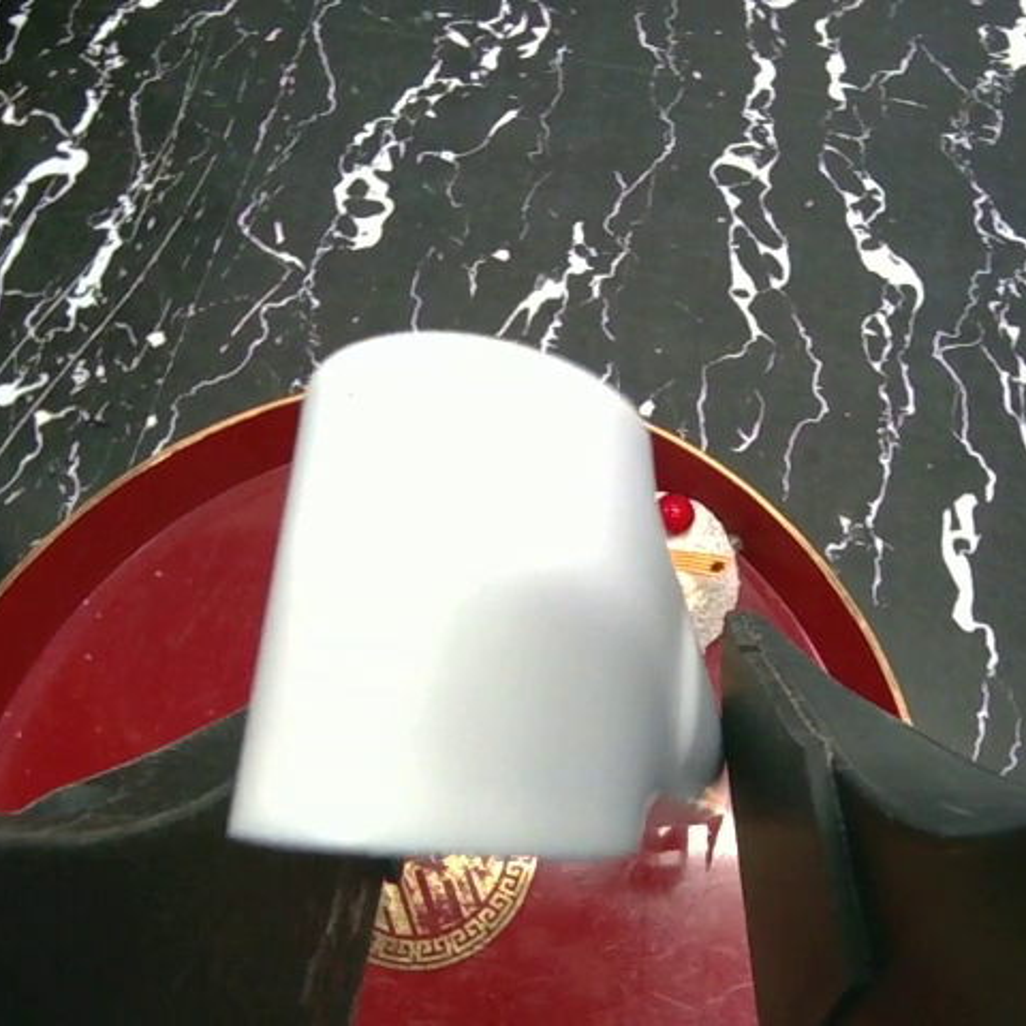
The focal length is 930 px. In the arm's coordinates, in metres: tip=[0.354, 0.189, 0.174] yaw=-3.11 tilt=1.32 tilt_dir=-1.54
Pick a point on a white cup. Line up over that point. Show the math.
White cup: pixel (484, 714)
Where the gripper would land: (572, 631)
Offset right in the image ≈ -0.005 m
Offset up in the image ≈ -0.030 m
Image right, in the arm's axes = (cos(yaw), sin(yaw)) = (cos(-3.11), sin(-3.11)) = (-1.000, -0.032)
Image up, in the arm's axes = (-sin(yaw), cos(yaw)) = (0.032, -1.000)
Move = offset right × image right + offset up × image up = -0.005 × (-1.000, -0.032) + (-0.030) × (0.032, -1.000) = (0.004, 0.030) m
Target = tip + move = (0.354, 0.189) + (0.004, 0.030) = (0.358, 0.219) m
Length of the move = √(0.004² + 0.030²) = 0.030 m
Lined up already (within 0.02 m)? 0.030 ≥ 0.02, so no
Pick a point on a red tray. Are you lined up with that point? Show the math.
Red tray: pixel (101, 661)
Where the gripper would land: (572, 631)
Offset right in the image ≈ -0.159 m
Offset up in the image ≈ 0.041 m, after correcting for the viewing angle (in raw pixels, the point is below the landing spot)
Image right, in the arm's axes = (cos(yaw), sin(yaw)) = (cos(-3.11), sin(-3.11)) = (-1.000, -0.032)
Image up, in the arm's axes = (-sin(yaw), cos(yaw)) = (0.032, -1.000)
Move = offset right × image right + offset up × image up = -0.159 × (-1.000, -0.032) + 0.041 × (0.032, -1.000) = (0.160, -0.036) m
Target = tip + move = (0.354, 0.189) + (0.160, -0.036) = (0.514, 0.153) m
Length of the move = √(0.160² + (-0.036)²) = 0.164 m
Lined up (within 0.02 m)? 0.164 ≥ 0.02, so no
